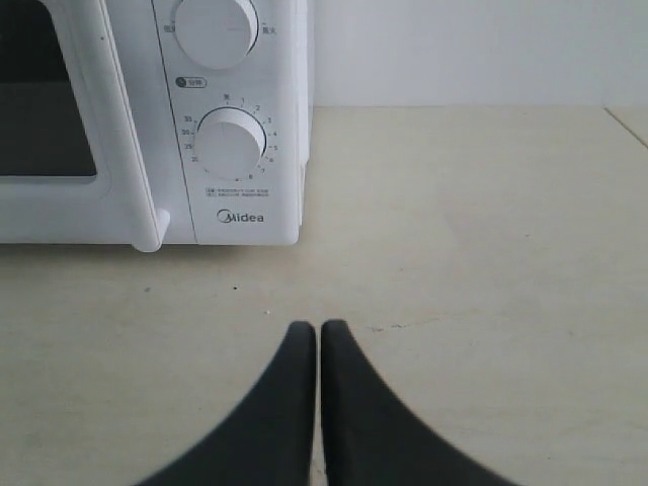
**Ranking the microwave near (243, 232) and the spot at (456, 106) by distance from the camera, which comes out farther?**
the spot at (456, 106)

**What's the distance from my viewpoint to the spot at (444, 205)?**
~47 cm

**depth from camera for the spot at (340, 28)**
~60 cm

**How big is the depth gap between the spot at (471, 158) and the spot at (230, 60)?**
~25 cm

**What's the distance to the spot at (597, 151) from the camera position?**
~55 cm

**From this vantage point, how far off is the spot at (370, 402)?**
~8 cm

